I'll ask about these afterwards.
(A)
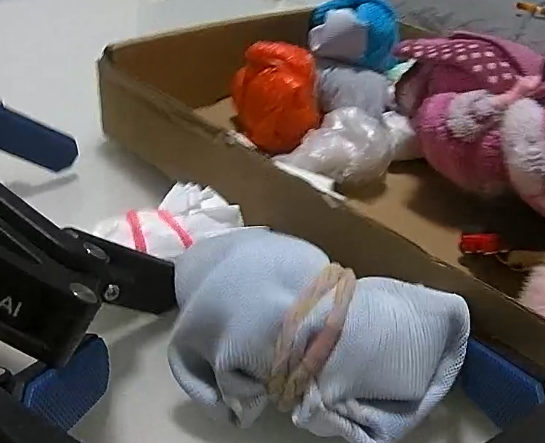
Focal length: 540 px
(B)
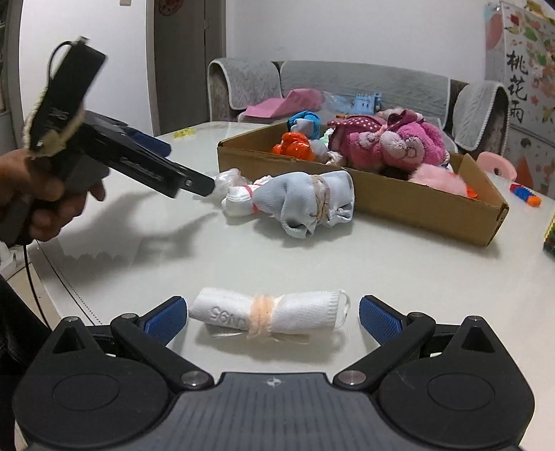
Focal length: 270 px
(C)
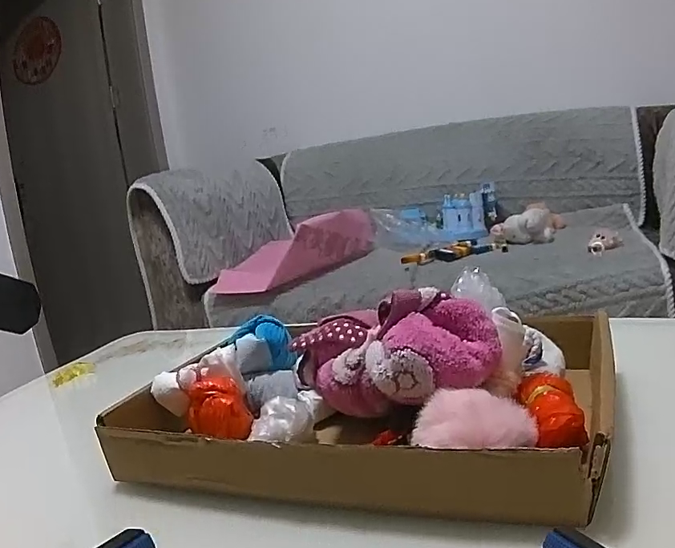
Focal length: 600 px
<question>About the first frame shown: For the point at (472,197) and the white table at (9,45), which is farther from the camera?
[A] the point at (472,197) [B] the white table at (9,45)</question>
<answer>B</answer>
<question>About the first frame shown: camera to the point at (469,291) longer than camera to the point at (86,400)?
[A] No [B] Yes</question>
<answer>B</answer>
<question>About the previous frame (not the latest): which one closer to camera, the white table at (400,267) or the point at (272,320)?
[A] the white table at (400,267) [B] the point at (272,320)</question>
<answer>B</answer>
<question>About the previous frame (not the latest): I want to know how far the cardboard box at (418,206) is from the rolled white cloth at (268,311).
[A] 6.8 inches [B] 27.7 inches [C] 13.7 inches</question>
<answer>A</answer>
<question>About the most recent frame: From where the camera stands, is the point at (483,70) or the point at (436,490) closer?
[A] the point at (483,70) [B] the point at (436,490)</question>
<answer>B</answer>
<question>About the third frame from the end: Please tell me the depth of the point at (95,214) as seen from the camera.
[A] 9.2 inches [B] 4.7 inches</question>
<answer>A</answer>
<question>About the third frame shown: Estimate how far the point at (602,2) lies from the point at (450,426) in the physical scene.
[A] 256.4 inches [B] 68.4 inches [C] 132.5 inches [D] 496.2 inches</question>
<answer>B</answer>
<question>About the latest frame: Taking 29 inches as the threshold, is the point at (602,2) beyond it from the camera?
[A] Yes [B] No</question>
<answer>A</answer>
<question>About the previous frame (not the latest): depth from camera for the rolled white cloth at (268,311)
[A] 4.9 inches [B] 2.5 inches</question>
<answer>A</answer>
